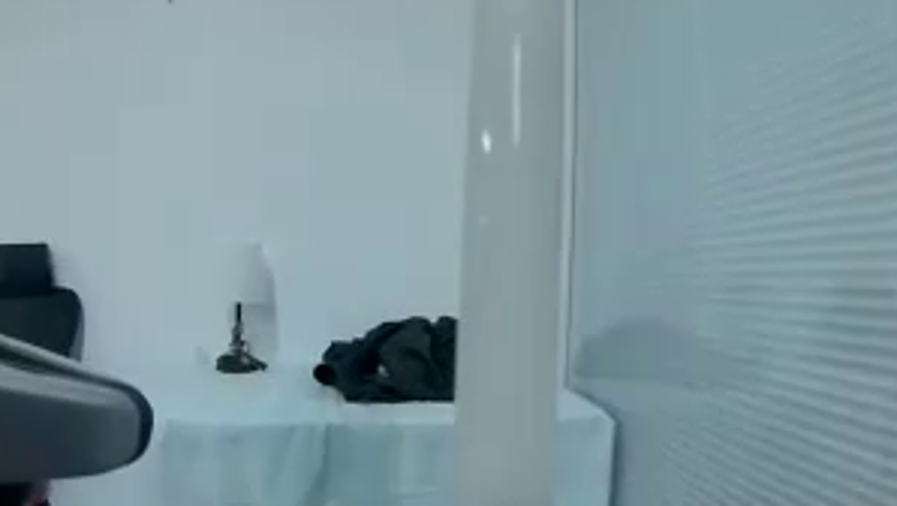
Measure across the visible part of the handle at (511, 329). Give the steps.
Real size ~ 2.1 cm
Opposite edges: (458, 327), (557, 332)
Apparent size = sqrt((557 - 458)**2 + (332 - 327)**2) = 99 px
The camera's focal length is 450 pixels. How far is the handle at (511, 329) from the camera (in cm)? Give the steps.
Depth = focal length * real size / apparent size = 450 * 2.1 / 99 = 9.5 cm
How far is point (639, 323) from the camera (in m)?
0.962
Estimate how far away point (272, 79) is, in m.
1.282
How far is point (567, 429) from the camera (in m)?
0.986
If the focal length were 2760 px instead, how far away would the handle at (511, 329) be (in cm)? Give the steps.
Depth = focal length * real size / apparent size = 2760 * 2.1 / 99 = 58.5 cm
